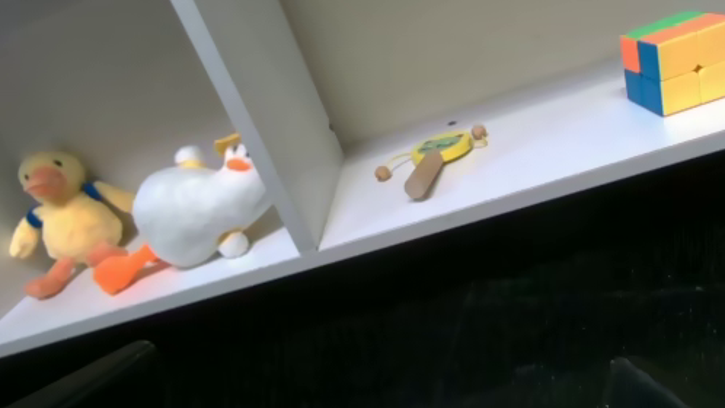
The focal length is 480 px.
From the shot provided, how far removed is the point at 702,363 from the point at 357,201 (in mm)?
243

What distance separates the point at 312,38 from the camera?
44.7 cm

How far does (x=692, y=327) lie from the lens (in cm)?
26.8

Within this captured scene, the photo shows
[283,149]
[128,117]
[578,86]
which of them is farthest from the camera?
[128,117]

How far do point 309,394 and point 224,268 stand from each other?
0.108m

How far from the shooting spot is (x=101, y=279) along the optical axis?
15.00 inches

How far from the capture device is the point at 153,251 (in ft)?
1.213

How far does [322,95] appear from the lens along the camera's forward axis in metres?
0.473

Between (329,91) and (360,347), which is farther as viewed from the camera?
(329,91)

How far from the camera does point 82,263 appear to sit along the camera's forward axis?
44.9 cm

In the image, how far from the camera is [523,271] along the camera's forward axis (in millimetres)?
359

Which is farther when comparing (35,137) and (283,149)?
(35,137)

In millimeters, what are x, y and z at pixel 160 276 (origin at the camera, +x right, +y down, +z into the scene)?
(-155, 56, 377)

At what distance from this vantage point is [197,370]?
412 mm

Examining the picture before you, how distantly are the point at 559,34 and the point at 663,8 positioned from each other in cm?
9.6

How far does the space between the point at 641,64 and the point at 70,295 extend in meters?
0.480

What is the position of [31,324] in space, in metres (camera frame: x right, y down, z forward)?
(-0.263, 0.096, 0.392)

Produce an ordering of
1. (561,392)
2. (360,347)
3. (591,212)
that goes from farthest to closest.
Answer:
(591,212) > (360,347) > (561,392)

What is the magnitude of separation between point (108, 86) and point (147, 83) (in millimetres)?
37

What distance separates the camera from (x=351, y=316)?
15.45 inches

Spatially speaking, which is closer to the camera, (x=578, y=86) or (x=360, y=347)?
(x=360, y=347)

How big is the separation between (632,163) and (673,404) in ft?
0.802

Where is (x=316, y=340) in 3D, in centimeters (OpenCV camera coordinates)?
(-3.6, 10.9, 38.5)
